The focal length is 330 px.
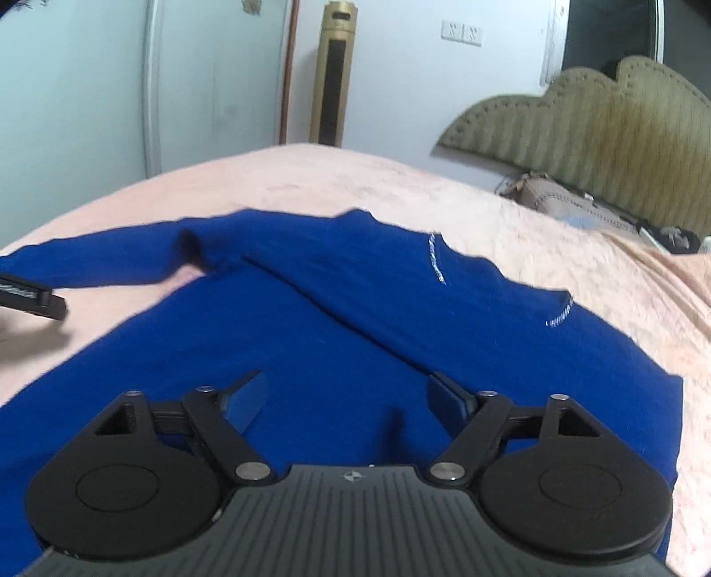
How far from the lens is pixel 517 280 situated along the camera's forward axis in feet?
1.134

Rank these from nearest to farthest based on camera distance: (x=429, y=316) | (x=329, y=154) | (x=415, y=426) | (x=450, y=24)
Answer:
1. (x=415, y=426)
2. (x=429, y=316)
3. (x=329, y=154)
4. (x=450, y=24)

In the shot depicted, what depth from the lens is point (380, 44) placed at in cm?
110.6

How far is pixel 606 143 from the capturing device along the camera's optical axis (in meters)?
0.961

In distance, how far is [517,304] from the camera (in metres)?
0.296

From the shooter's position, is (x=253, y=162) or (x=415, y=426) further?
(x=253, y=162)

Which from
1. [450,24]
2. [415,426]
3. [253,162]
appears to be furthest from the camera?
[450,24]

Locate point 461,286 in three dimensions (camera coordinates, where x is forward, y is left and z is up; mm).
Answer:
(309, -106, 11)

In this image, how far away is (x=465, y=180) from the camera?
1.318m

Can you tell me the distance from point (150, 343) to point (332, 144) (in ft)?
3.850

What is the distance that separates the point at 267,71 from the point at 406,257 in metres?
1.306

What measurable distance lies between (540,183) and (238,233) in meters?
1.141

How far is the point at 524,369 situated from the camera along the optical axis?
0.719 ft

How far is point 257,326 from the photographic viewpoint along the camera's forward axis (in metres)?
0.233

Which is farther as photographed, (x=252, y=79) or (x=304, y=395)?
(x=252, y=79)

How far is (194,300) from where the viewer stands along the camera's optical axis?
0.240 meters

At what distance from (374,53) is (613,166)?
3.709ft

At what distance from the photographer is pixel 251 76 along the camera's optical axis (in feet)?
3.512

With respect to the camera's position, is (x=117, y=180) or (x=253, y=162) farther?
(x=117, y=180)

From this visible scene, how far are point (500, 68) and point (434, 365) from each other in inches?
54.21

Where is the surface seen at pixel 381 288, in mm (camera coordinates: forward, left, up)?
(281, -25, 7)

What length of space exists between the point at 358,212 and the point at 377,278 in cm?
12.6

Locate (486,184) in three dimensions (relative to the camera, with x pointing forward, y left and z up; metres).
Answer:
(1.294, -0.584, 0.486)
